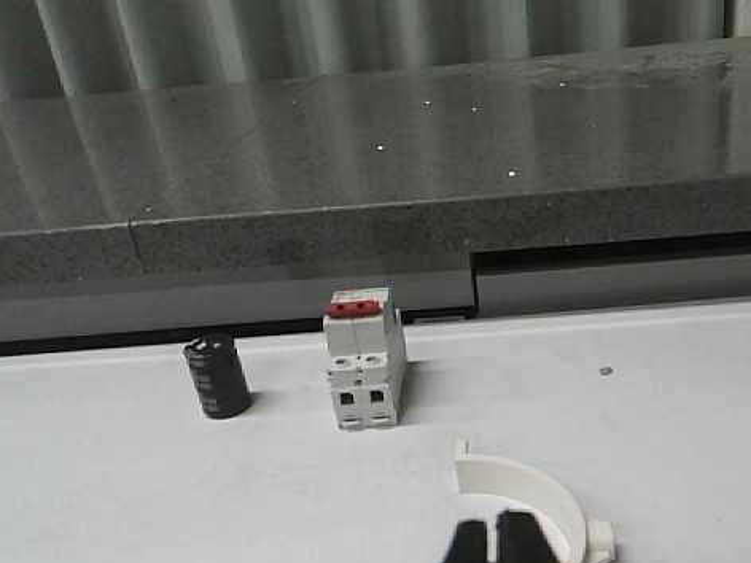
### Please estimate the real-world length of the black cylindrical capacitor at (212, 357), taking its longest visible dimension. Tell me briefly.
Looks like 52 mm.

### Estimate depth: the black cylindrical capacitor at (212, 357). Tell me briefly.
477 mm.

